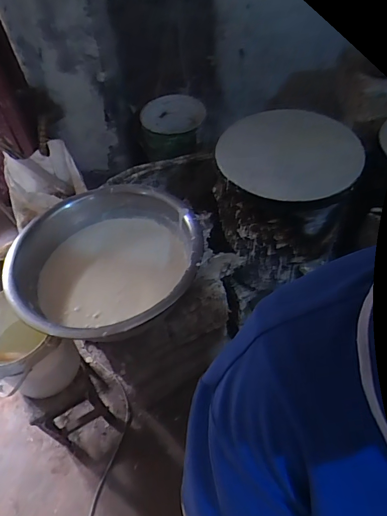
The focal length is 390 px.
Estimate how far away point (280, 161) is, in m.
1.058
